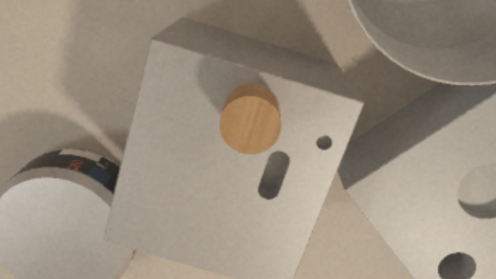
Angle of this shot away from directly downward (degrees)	22
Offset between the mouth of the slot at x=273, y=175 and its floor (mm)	11
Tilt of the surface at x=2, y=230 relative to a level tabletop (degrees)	0
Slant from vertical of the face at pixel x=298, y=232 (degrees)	90
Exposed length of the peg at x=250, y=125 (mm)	18
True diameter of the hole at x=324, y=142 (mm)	7
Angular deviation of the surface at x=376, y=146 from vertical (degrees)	0
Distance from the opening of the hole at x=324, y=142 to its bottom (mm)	4
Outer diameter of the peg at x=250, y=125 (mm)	23
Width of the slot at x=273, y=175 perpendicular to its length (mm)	9
